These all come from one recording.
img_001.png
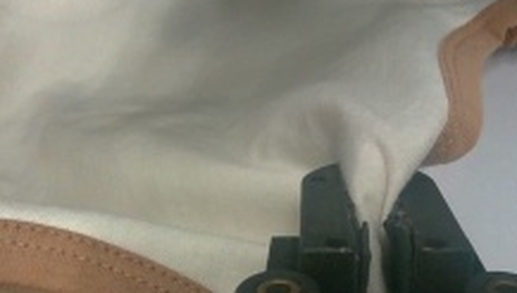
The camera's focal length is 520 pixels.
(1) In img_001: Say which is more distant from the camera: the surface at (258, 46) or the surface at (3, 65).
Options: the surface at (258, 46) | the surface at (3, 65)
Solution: the surface at (3, 65)
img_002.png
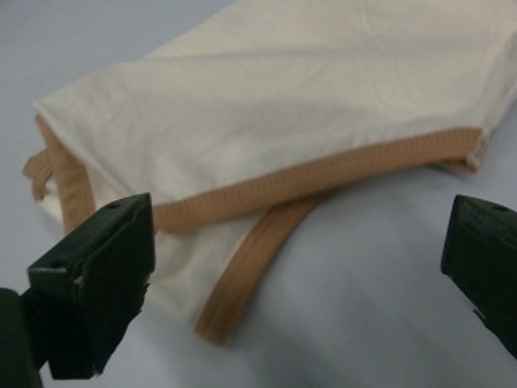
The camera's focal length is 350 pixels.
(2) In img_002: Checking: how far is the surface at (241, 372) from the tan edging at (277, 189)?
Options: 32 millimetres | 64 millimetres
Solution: 64 millimetres
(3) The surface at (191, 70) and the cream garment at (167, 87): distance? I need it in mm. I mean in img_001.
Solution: 11 millimetres
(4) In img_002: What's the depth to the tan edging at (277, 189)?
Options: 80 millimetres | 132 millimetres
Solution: 132 millimetres
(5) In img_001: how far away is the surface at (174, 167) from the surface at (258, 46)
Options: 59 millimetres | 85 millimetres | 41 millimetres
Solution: 59 millimetres
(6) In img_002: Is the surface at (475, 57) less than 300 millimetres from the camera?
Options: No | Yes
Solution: Yes
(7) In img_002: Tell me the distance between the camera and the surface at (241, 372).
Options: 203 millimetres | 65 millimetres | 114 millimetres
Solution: 114 millimetres
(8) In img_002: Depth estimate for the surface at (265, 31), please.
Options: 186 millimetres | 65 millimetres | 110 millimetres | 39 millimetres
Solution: 186 millimetres
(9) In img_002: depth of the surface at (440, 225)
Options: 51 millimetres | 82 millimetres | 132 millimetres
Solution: 132 millimetres
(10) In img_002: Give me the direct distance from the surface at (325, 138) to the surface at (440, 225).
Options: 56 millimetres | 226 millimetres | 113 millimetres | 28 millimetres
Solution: 56 millimetres
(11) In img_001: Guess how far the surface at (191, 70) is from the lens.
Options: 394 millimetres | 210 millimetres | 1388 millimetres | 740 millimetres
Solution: 210 millimetres
